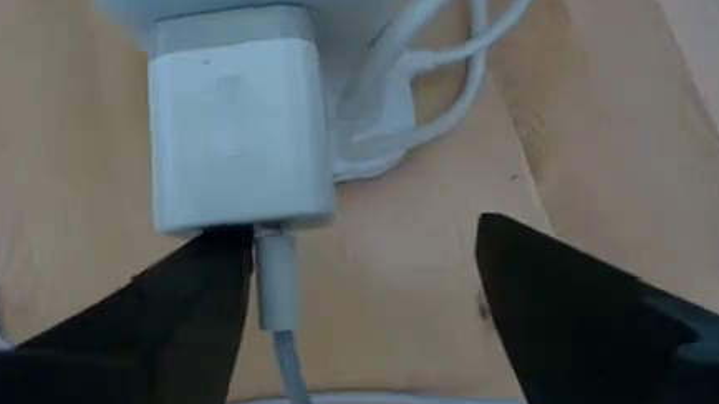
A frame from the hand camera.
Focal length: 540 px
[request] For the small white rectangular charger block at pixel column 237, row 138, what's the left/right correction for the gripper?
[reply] About 2.2 centimetres to the left.
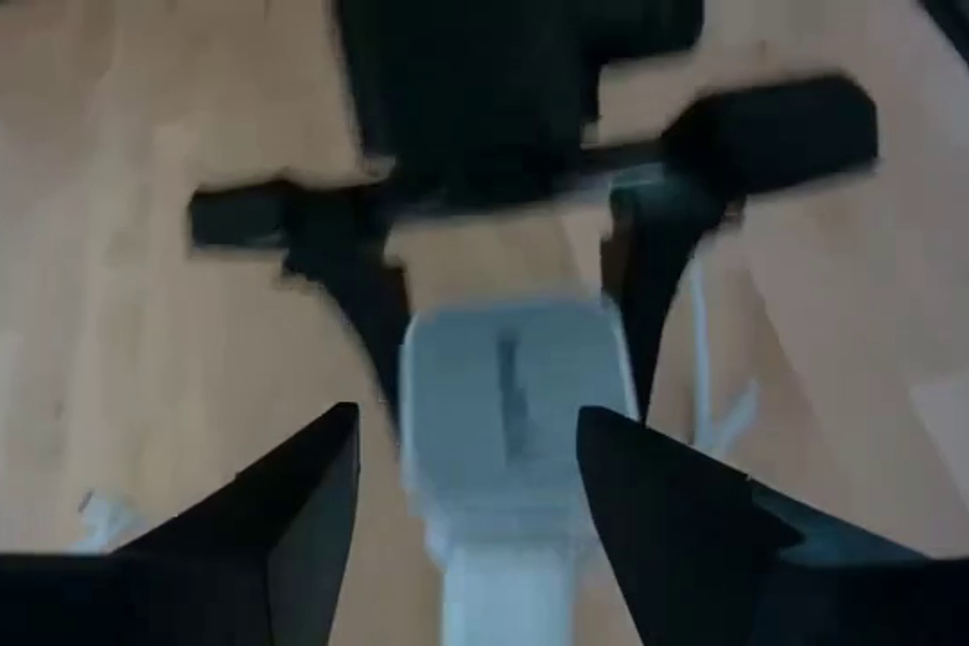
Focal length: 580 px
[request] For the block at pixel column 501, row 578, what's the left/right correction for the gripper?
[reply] About 1.2 centimetres to the right.
